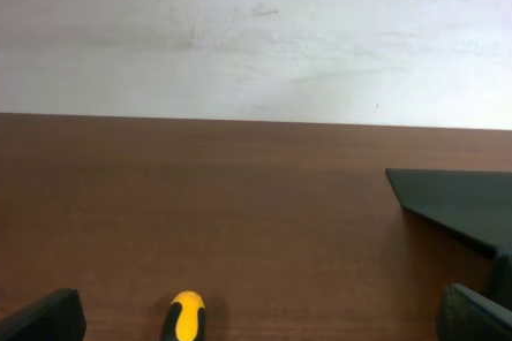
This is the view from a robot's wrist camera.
how should u move the fingers to reach the yellow-and-black screwdriver at (183,328) (side, height, depth)
(Unit: inches) Answer in JSON. Count left and up and forward as positive. Answer: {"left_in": 2.1, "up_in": -5.1, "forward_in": 4.2}
